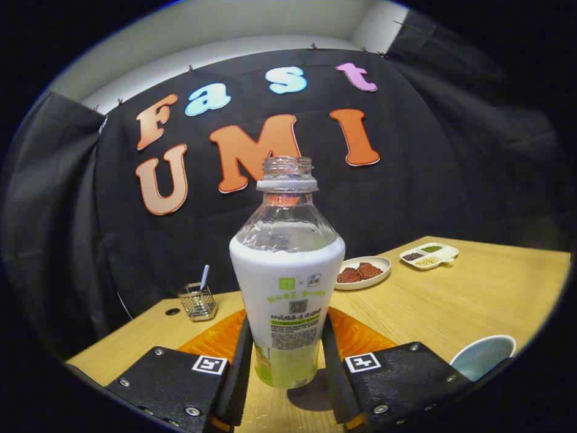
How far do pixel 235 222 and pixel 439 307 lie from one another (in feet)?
2.113

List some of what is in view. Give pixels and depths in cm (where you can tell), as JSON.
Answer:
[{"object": "uncapped plastic bottle", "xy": [285, 282], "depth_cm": 8.0}, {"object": "wooden table", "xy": [470, 295]}, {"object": "orange coaster", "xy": [211, 342], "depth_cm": 8.5}, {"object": "utensil", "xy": [197, 299], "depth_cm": 42.1}, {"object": "pale blue cup", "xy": [483, 356]}]

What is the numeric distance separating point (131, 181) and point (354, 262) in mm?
957

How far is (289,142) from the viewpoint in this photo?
2.265ft

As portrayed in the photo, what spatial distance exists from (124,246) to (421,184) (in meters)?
1.342

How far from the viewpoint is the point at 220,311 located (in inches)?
17.41

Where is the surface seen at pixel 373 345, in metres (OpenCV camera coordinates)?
(0.045, 0.078, 0.077)

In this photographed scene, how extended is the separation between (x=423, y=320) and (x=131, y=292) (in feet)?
3.413

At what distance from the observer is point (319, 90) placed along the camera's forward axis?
0.730 metres

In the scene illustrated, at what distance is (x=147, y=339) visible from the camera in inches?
11.57

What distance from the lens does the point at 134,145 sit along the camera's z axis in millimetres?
692

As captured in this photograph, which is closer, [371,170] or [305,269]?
[305,269]

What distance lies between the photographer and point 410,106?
0.767 m

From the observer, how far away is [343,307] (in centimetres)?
33.4

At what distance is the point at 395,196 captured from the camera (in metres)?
0.718

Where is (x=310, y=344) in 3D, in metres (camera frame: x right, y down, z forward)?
(0.014, 0.091, 0.100)

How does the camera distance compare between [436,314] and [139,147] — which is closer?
[436,314]

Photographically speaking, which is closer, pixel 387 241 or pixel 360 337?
pixel 360 337
